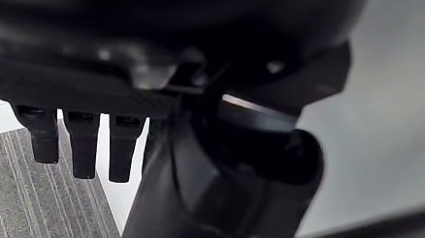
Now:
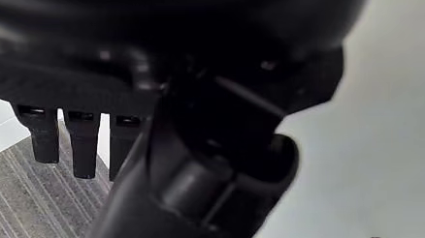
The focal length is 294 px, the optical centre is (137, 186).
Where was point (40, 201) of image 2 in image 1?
[22, 188]
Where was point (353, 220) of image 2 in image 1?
hidden
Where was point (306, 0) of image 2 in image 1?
on the gripper
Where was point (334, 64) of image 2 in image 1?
on the gripper
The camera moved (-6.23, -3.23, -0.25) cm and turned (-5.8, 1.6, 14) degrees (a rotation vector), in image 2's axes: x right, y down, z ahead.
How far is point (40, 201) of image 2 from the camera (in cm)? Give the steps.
In image 1: (22, 188)
Lens distortion: small
Corrected for the turn = (22, 188) rotated by (5.8, -1.6, -14) degrees = (13, 187)
Shift in x = 13 − 40 = -27 px
Pixels from centre = 13 − 137 = -124 px
Depth = (focal length × move right − pixels from centre × move ahead) ÷ shift = (294 × (-6.23) − (-124) × (-0.25)) ÷ (-27) = (-1831.62 − 31) ÷ (-27) = -1862.62 ÷ (-27) = 69.0 cm
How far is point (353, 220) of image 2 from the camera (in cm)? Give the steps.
In image 1: hidden, so can't triangulate
Depth by eye ≈ 15.8 cm
